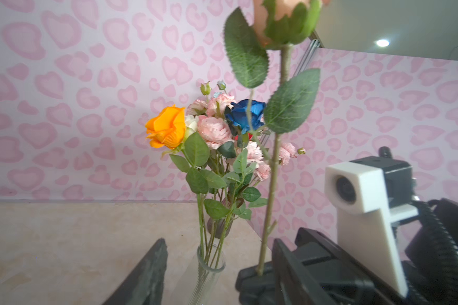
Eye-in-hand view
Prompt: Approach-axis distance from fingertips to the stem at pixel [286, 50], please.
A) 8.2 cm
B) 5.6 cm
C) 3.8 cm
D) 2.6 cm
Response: B

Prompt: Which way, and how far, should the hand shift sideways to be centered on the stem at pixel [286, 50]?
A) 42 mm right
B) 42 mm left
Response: A

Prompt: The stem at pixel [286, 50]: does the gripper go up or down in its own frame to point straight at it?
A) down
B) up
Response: B

